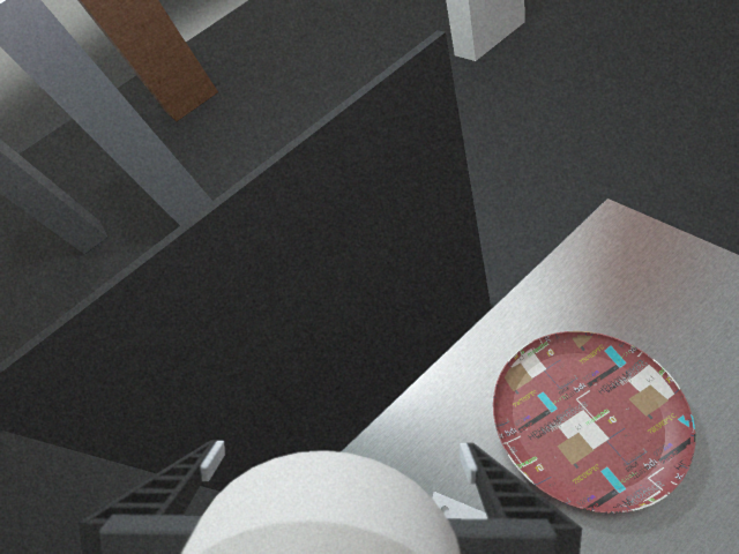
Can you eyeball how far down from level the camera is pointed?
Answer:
Around 50°.
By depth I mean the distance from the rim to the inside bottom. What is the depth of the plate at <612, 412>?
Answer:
Around 1.9 centimeters.
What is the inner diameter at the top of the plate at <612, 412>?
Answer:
Around 20.4 centimeters.
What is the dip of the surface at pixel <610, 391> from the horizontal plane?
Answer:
Around 0°.
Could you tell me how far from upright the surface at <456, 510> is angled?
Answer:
Around 90°.
